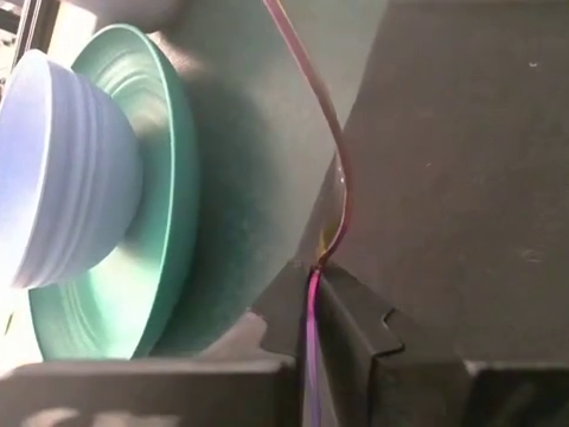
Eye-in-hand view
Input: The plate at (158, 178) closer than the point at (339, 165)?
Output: No.
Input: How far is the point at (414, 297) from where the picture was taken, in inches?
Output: 5.2
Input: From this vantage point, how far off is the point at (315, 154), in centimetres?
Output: 17.2
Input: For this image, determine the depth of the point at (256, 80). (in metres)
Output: 0.205
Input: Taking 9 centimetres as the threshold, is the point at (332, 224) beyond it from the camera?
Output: Yes.
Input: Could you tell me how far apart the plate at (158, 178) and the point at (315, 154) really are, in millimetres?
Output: 134
